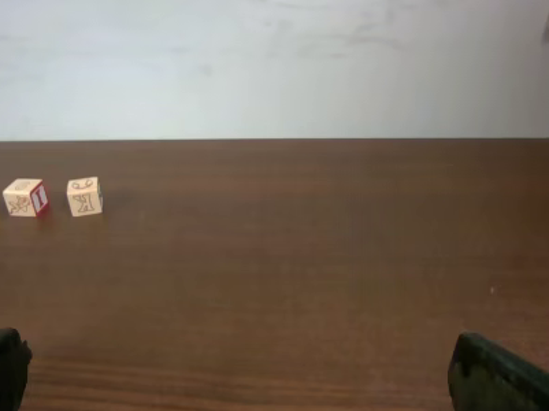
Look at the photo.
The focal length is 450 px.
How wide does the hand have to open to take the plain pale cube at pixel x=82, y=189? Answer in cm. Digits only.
3.3
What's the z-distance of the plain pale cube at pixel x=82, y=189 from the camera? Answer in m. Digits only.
0.456
